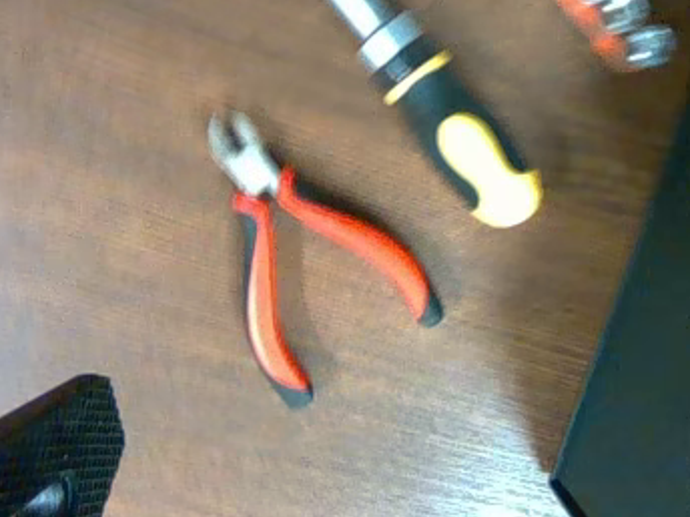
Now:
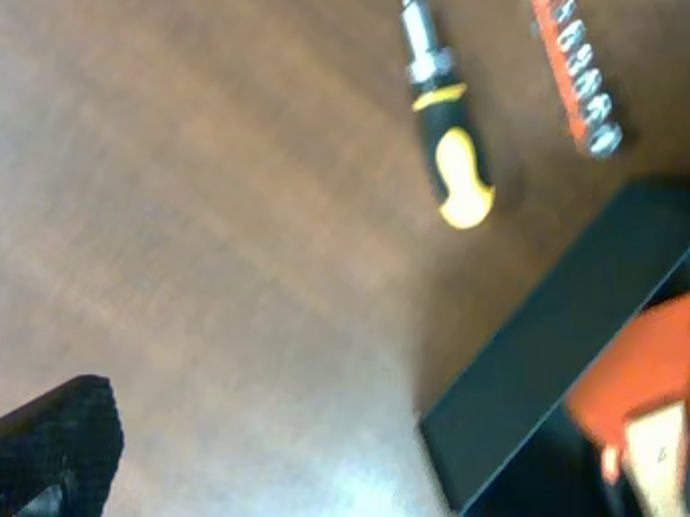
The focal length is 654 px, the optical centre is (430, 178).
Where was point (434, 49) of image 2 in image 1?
[386, 19]
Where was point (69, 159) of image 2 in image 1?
out of view
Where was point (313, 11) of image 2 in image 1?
[211, 31]
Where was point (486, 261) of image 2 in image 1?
[557, 253]
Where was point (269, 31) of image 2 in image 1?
[167, 79]
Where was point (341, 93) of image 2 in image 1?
[291, 120]
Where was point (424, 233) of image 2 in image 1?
[465, 250]
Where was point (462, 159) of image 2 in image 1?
[479, 146]
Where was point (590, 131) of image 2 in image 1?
[622, 38]
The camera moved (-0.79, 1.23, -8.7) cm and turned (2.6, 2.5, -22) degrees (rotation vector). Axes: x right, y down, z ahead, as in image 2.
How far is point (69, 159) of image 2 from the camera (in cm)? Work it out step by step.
Same point in image 1: out of view, so can't triangulate
Depth by eye: about 30.7 cm
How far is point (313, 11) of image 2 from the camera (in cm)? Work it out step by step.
Same point in image 1: (211, 31)
Lens distortion: small
With the camera's turn undone = (211, 31) rotated by (-2.6, -2.5, 22) degrees = (248, -17)
Disparity in x = 248 - 313 = -65 px
Pixels from centre = 248 - 430 = -182 px
Depth = (focal length * move right - pixels from centre * move ahead) / disparity = (654 * (-0.79) - (-182) * (-8.7)) / (-65) = (-516.66 - 1583.4) / (-65) = -2100.06 / (-65) = 32.3 cm
